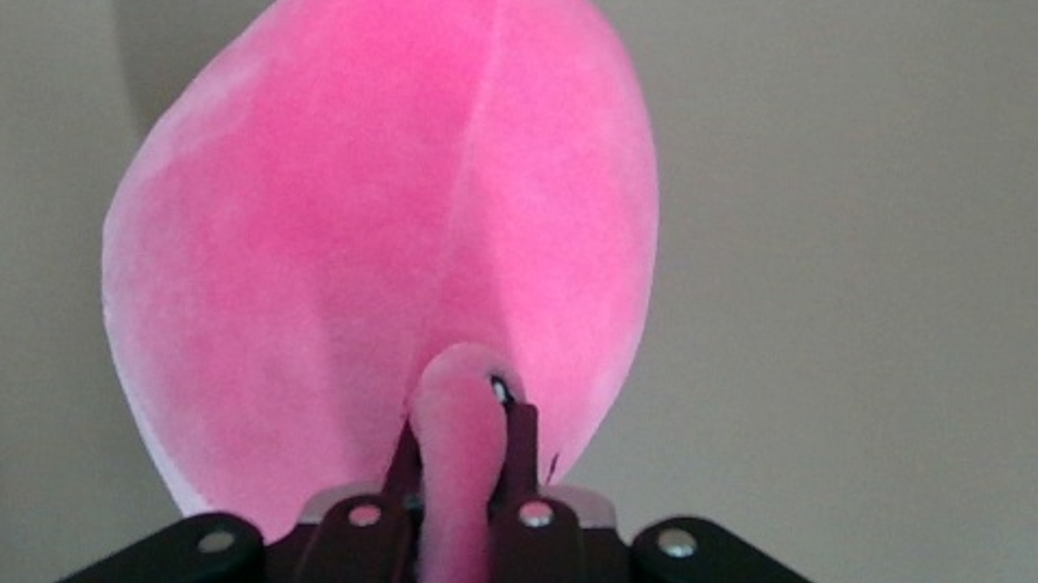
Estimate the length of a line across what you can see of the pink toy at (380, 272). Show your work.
True size ≈ 12.2 cm
Edge pixels: (138, 153), (616, 388)
Size in pixels = √((616 - 138)² + (388 - 153)²) = 533 px
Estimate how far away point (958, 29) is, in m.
0.347
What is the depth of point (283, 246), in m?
0.175
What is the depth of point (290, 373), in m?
0.171
